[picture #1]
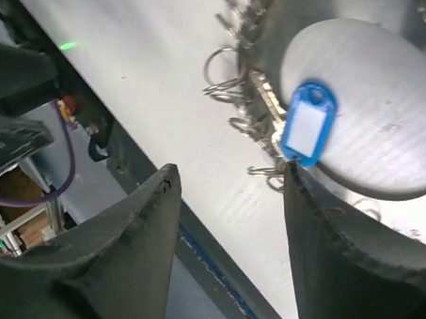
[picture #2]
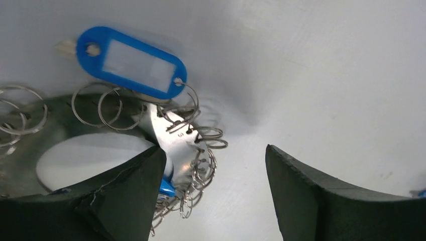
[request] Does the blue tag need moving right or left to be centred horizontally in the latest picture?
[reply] Right.
